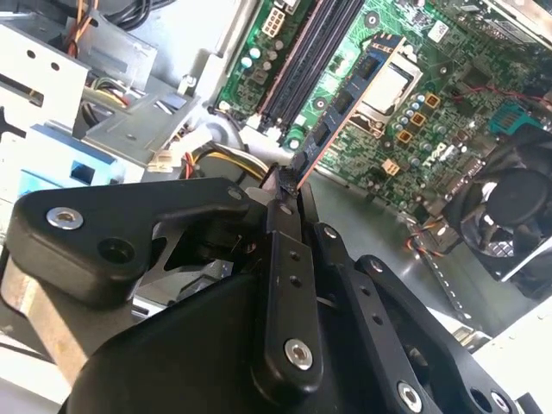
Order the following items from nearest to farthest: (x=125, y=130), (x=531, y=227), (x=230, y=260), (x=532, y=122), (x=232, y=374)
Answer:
(x=232, y=374)
(x=230, y=260)
(x=125, y=130)
(x=531, y=227)
(x=532, y=122)

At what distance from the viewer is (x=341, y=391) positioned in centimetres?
6.7

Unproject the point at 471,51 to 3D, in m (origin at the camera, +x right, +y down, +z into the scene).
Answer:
(0.163, -0.129, 0.280)

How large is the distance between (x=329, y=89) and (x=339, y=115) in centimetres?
16.6

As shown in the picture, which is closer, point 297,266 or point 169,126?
point 297,266

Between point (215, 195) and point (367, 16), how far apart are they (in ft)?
0.771

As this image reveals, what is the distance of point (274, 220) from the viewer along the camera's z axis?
115 mm

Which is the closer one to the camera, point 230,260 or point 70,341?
point 70,341

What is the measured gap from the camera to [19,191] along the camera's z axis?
17.4 cm

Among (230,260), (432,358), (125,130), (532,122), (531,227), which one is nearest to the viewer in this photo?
(432,358)

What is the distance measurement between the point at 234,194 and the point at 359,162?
0.237 m

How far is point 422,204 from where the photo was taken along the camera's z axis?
343 mm

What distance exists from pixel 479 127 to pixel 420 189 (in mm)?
76

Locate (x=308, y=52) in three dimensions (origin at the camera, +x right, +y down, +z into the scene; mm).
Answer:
(27, -125, 275)

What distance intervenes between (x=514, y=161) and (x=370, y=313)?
239 mm

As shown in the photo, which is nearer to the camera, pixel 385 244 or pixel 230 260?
pixel 230 260

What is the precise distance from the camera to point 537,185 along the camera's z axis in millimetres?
228

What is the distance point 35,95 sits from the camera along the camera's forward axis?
0.526 ft

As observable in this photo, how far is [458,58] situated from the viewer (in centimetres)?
28.3

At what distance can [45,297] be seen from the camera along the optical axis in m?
0.065

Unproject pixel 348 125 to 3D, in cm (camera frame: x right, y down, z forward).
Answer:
(6.7, -7.4, 31.2)

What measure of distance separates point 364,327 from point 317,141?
0.305 feet

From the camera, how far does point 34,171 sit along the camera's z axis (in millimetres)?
167
